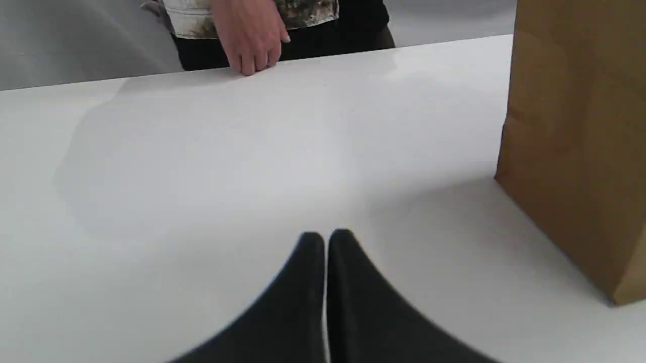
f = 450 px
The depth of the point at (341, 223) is 38 cm.
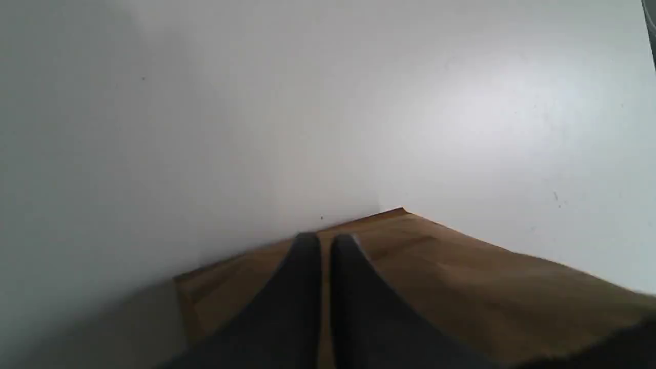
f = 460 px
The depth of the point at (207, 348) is 7 cm.
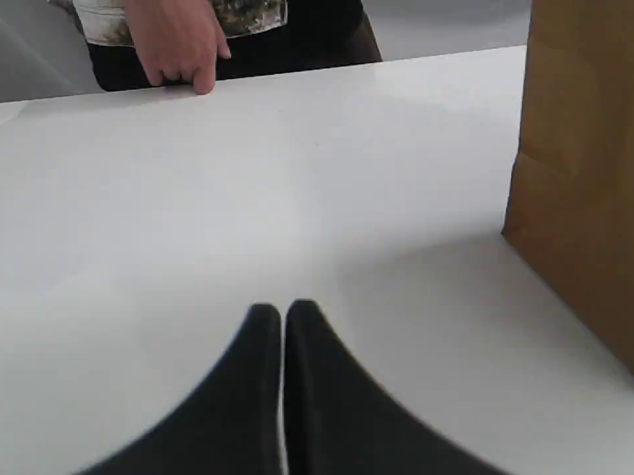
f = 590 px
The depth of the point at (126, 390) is 32 cm.
